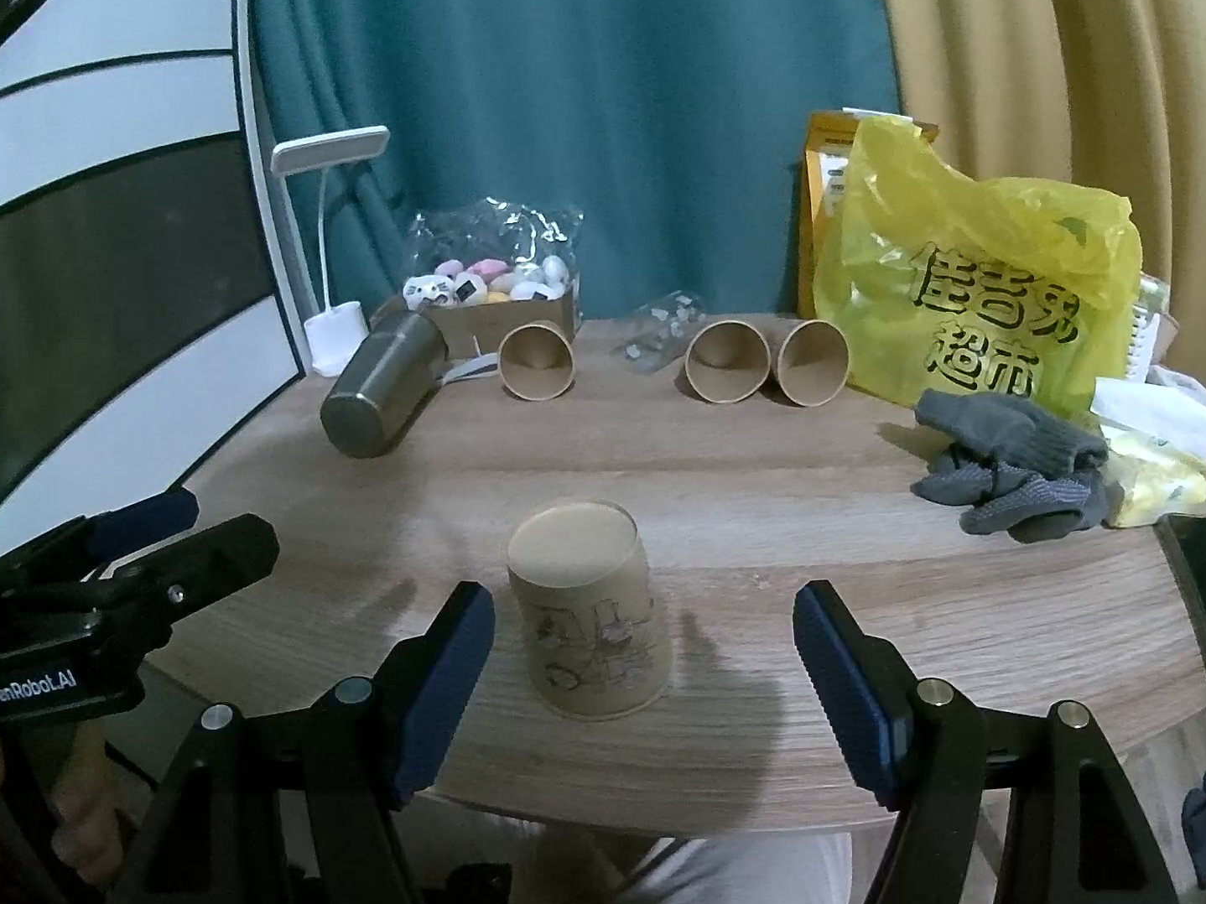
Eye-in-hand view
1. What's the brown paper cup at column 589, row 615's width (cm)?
5.3 cm.
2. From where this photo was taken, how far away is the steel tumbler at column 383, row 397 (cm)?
39.4 cm.
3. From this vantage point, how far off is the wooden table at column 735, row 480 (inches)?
13.7 in.
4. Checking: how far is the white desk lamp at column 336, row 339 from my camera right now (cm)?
59.9 cm.
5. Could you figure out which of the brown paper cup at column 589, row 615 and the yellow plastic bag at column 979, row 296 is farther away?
The yellow plastic bag.
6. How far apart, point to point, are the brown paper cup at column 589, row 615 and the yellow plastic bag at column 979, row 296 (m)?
0.394 m.
